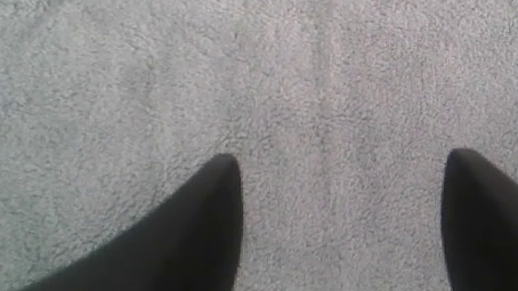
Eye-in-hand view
Q1. Are my fingertips within 20 cm of the towel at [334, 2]? Write 1 for yes and 0 for no.
A1. 1

